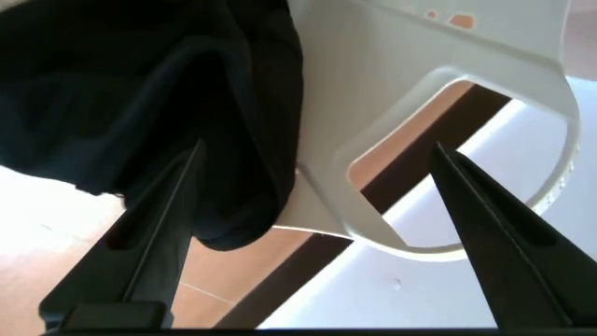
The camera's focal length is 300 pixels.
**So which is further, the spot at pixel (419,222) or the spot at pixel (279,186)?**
In this photo, of the spot at pixel (419,222) and the spot at pixel (279,186), the more distant one is the spot at pixel (419,222).

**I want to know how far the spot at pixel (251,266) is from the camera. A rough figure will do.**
In camera coordinates, the spot at pixel (251,266) has a depth of 0.70 m.

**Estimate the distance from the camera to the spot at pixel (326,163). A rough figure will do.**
The depth of the spot at pixel (326,163) is 0.22 m.

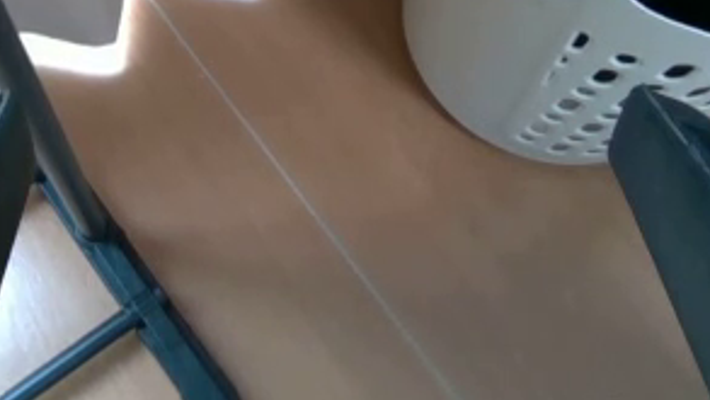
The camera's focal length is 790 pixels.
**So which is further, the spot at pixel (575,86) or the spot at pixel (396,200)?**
In this photo, of the spot at pixel (575,86) and the spot at pixel (396,200), the more distant one is the spot at pixel (396,200).

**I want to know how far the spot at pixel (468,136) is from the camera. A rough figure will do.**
In camera coordinates, the spot at pixel (468,136) has a depth of 0.82 m.

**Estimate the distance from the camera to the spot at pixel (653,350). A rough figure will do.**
The depth of the spot at pixel (653,350) is 0.78 m.

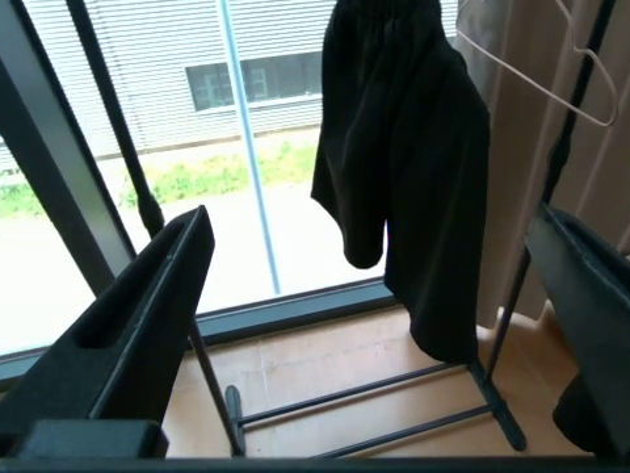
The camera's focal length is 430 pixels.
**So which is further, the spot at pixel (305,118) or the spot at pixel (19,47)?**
In this photo, of the spot at pixel (305,118) and the spot at pixel (19,47), the more distant one is the spot at pixel (305,118).

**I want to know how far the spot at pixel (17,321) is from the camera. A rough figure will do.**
In camera coordinates, the spot at pixel (17,321) has a depth of 1.29 m.

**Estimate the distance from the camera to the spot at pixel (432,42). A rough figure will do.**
The depth of the spot at pixel (432,42) is 0.53 m.

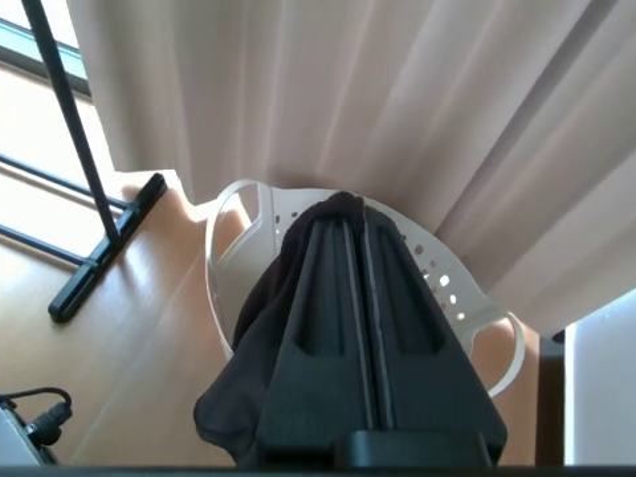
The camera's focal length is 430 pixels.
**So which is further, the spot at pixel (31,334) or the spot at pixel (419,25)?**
In this photo, of the spot at pixel (31,334) and the spot at pixel (419,25), the more distant one is the spot at pixel (31,334).

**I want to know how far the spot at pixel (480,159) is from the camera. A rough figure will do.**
In camera coordinates, the spot at pixel (480,159) has a depth of 0.64 m.

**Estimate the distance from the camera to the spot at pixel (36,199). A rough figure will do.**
The depth of the spot at pixel (36,199) is 0.98 m.

